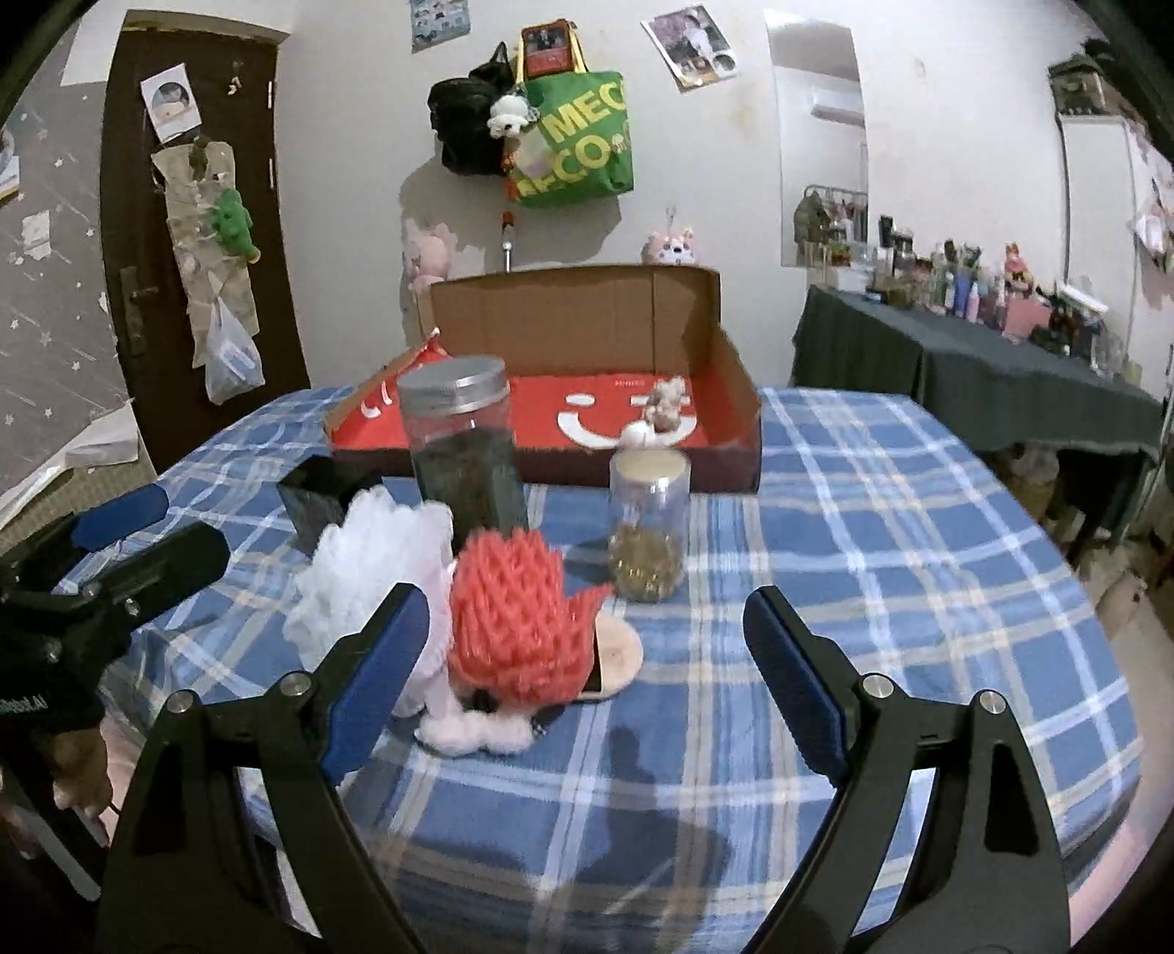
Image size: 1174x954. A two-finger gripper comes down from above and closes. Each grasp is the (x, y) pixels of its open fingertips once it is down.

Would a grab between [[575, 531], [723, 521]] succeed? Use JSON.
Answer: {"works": true}

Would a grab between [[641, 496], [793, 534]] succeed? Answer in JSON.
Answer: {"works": false, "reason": "finger_hits_object"}

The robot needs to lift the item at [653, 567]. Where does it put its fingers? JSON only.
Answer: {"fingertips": [[591, 514], [708, 516]]}

